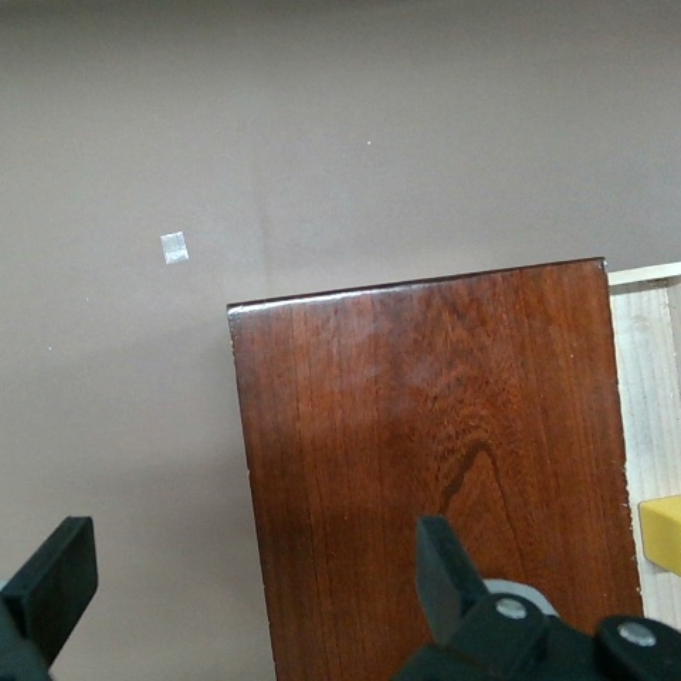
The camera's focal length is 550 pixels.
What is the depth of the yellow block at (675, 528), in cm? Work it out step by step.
Real span ≈ 6.3 cm
Edges: (675, 495), (675, 575)
Span in pixels = 575 − 495 = 80 px
Distance from the camera = focal length × real span ÷ span in pixels = 550 × 6.3 ÷ 80 = 43.3 cm
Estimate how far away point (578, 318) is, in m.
0.369
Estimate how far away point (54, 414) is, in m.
0.576
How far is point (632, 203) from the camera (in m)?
0.573
